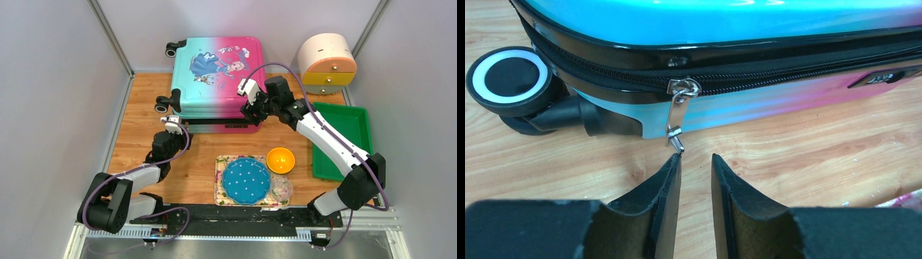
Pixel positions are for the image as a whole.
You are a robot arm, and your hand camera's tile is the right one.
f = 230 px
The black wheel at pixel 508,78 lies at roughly 16.4 centimetres from the camera.
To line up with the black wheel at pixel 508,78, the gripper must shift left.
